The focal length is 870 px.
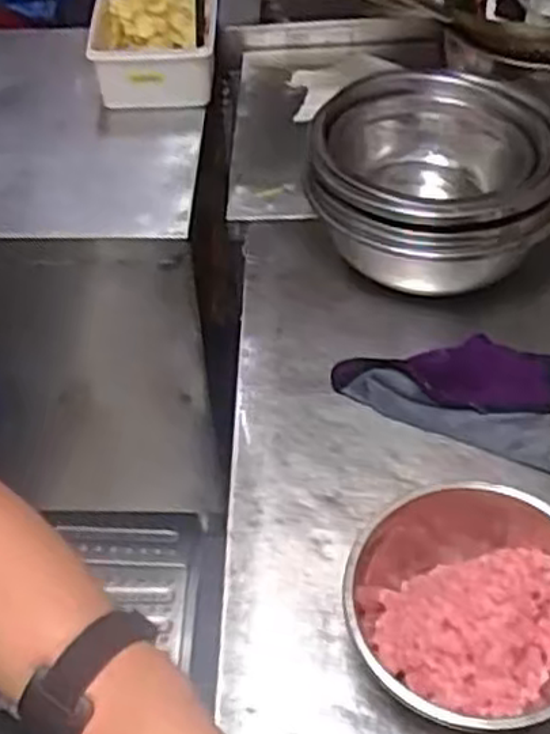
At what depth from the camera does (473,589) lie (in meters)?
0.668

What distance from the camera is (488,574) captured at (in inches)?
26.69

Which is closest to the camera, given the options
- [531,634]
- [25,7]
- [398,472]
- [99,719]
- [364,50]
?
[99,719]

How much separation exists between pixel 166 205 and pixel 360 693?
0.618m

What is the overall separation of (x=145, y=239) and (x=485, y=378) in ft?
1.436

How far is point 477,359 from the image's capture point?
0.826 m

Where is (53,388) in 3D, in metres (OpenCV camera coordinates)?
(-0.307, 0.030, 1.199)

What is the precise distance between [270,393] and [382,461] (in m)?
0.137

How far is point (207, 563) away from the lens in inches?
58.44

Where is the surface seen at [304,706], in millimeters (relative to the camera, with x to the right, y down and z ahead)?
(23, 266, 674)

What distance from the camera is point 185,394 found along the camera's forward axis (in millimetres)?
1227

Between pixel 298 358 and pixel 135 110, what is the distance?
0.469m

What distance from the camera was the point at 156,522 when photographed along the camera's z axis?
148.8 cm

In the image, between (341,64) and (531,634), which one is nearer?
(531,634)

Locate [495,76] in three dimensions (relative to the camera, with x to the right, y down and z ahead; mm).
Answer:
(247, -326, 988)

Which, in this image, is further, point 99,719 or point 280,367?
point 280,367

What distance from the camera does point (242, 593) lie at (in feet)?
2.422

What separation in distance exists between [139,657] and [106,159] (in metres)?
0.783

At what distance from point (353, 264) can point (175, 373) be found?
36.7 cm

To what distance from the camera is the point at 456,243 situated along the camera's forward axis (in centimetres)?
82.4

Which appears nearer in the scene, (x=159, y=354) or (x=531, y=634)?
(x=531, y=634)

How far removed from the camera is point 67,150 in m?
1.100

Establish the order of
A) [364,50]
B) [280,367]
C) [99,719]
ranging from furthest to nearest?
[364,50] > [280,367] > [99,719]
